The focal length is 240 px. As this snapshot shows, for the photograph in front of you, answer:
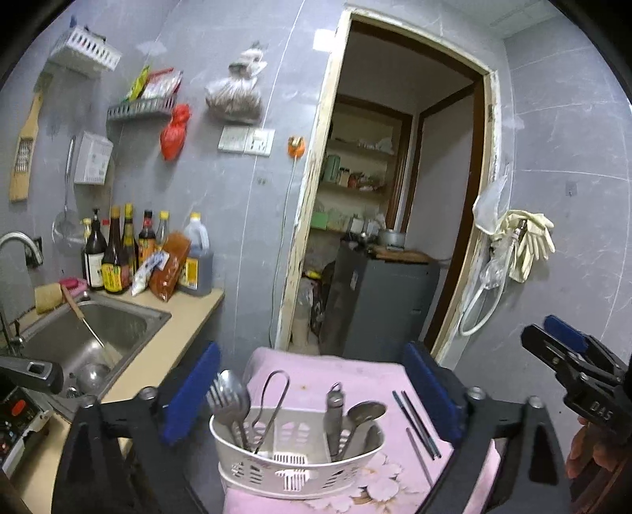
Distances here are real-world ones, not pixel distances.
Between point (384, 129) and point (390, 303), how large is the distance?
161.4cm

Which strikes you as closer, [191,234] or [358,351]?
[191,234]

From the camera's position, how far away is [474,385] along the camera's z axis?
31.50 inches

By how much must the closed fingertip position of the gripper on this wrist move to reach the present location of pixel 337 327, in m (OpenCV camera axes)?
(0.156, 0.287, 1.346)

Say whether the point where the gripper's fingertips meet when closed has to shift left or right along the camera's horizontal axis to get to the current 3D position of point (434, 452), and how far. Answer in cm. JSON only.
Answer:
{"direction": "right", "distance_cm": 21.3}

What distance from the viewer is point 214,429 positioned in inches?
7.44

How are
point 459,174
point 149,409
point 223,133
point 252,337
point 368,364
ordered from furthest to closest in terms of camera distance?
point 459,174 > point 252,337 > point 223,133 > point 368,364 > point 149,409

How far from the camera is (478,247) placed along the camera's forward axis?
81.5 cm

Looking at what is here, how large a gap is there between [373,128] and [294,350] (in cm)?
200.9

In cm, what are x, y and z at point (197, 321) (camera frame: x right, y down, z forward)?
(-29.8, 11.8, 57.2)

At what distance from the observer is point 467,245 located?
2.842 feet

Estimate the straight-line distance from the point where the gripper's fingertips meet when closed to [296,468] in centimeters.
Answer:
15.9

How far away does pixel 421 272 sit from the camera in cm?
123.6

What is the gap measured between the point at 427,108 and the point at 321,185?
3.773 feet

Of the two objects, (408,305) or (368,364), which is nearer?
(368,364)

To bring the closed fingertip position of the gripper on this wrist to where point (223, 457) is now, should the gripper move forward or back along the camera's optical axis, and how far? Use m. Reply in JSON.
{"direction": "forward", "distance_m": 0.065}

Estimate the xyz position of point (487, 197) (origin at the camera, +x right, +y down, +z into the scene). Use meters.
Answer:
(0.662, -0.296, 0.711)

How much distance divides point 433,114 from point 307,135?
1445mm

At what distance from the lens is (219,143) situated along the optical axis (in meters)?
0.643

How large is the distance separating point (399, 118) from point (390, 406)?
2.164m

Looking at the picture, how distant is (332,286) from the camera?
1671mm

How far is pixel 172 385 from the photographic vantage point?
76 mm

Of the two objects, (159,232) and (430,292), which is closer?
(159,232)

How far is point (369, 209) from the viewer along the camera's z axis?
2.076m

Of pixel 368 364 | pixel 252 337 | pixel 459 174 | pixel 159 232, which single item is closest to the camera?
pixel 368 364

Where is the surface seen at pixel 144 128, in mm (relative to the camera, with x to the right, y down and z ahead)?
(-600, -523, 592)

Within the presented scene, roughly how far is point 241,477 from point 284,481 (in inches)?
2.14
